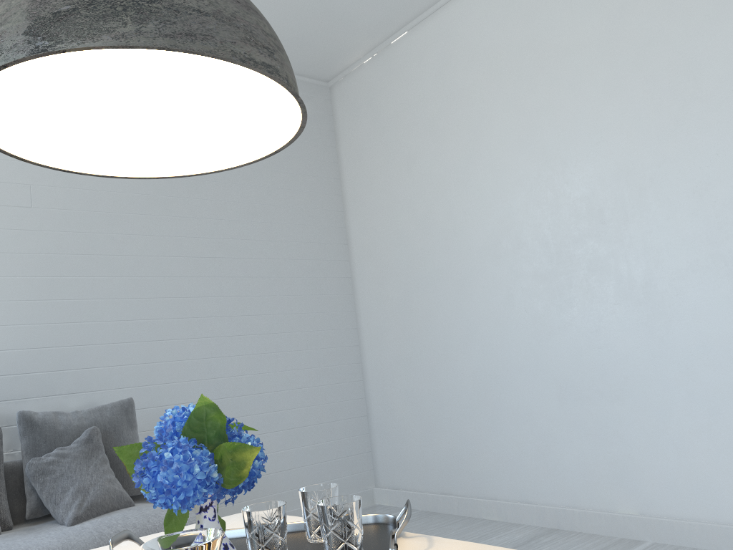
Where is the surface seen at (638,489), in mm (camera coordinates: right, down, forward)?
(1504, 1123, 3514)

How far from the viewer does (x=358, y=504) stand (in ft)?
4.18

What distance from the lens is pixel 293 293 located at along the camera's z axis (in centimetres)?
511

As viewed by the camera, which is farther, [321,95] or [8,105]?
[321,95]

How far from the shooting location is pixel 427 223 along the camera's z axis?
4775mm

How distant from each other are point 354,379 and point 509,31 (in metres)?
2.92

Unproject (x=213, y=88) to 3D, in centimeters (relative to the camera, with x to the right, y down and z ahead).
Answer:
(-35, -45, 145)

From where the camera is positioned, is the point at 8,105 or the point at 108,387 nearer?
the point at 8,105

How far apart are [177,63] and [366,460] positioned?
4328 mm

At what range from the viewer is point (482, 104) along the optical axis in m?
4.36

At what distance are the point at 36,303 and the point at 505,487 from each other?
322 centimetres

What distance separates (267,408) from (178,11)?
13.4 feet

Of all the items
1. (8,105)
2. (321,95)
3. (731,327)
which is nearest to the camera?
(8,105)

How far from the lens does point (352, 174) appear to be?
548 centimetres

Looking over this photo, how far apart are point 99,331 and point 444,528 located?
2.61m

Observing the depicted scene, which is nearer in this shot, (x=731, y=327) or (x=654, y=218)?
(x=731, y=327)

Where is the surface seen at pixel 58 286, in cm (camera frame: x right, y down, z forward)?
(-195, 0, 401)

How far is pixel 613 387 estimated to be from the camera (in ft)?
11.9

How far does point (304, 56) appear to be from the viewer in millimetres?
5195

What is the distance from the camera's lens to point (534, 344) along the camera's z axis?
13.3 ft

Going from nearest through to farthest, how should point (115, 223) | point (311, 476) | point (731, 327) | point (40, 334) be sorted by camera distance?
point (731, 327), point (40, 334), point (115, 223), point (311, 476)

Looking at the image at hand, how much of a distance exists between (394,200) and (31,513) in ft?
10.6

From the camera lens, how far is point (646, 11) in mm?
3460
